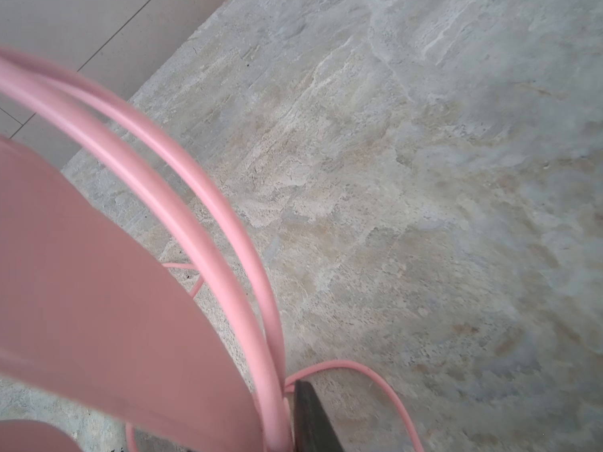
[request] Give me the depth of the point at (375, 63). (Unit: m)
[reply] 0.285 metres.
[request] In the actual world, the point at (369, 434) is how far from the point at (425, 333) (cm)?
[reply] Close to 6.4 centimetres.
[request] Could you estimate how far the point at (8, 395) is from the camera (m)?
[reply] That's 0.208 metres.
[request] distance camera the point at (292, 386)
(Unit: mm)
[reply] Its depth is about 172 millimetres.
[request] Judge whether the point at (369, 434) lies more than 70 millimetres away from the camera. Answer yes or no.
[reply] yes
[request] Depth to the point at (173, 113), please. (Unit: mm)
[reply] It's roughly 332 millimetres from the lens.
